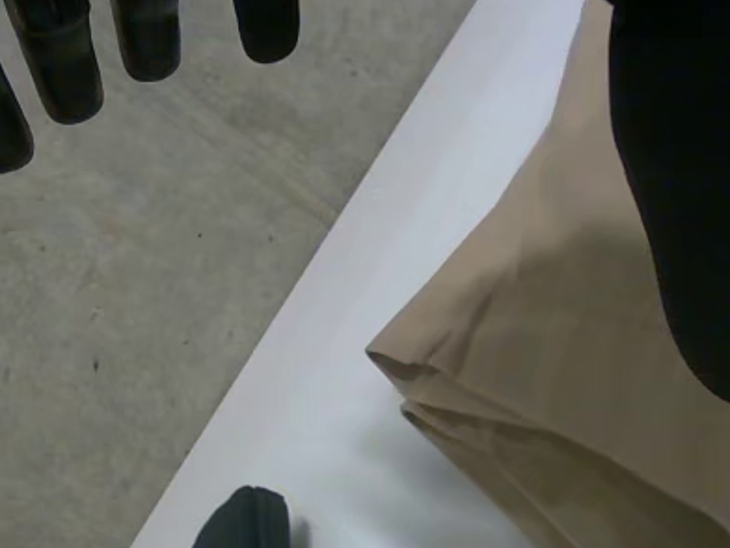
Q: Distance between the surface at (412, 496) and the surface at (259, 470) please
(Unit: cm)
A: approx. 16.4 cm
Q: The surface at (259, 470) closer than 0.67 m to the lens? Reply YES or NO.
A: YES
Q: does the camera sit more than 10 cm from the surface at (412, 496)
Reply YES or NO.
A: YES
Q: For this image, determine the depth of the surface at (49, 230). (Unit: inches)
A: approx. 21.1 in
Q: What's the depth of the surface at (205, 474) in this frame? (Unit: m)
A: approx. 0.482 m
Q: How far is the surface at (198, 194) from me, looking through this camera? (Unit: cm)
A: approx. 57.9 cm
